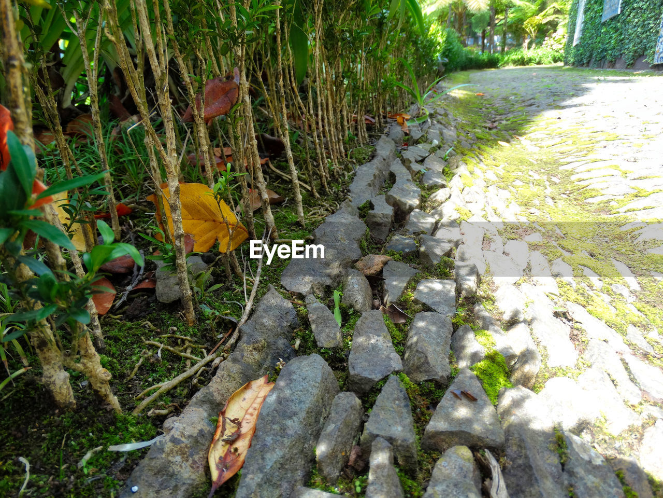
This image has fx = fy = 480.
- camera-to-fallen leaf at <235, 431> distance: 46 centimeters
